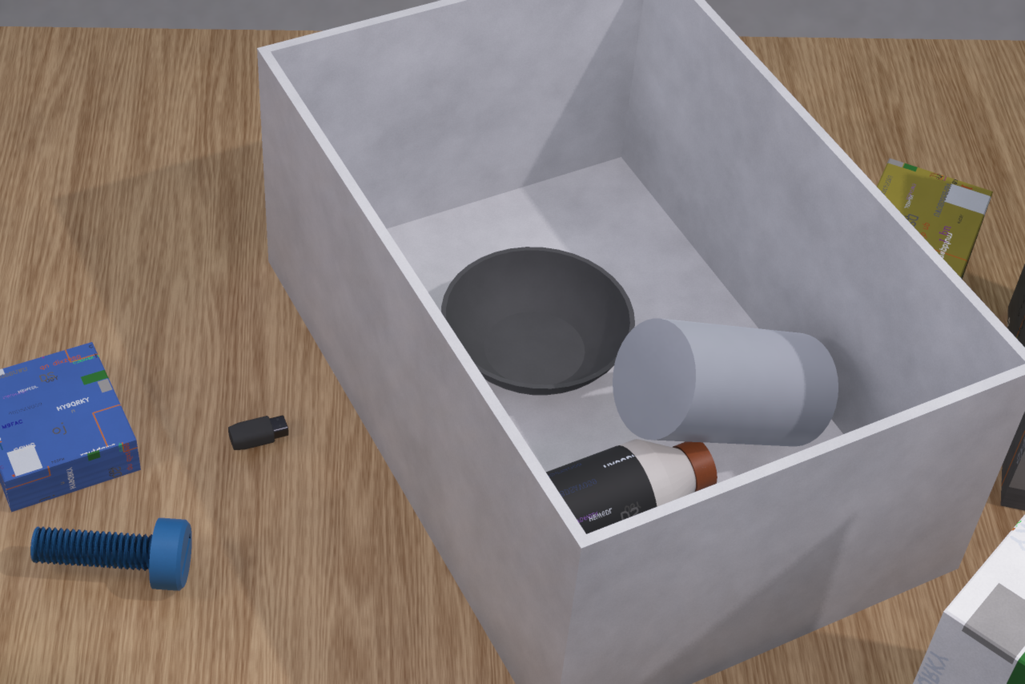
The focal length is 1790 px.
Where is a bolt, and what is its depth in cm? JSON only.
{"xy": [122, 550], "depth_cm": 95.0}
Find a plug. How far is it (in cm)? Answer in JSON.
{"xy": [257, 432], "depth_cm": 102.7}
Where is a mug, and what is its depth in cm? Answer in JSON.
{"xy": [724, 384], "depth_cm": 95.7}
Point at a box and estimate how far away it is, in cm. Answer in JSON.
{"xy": [61, 428], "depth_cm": 99.9}
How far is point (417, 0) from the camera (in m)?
2.65
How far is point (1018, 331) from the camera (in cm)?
109.5
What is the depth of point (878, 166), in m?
1.23
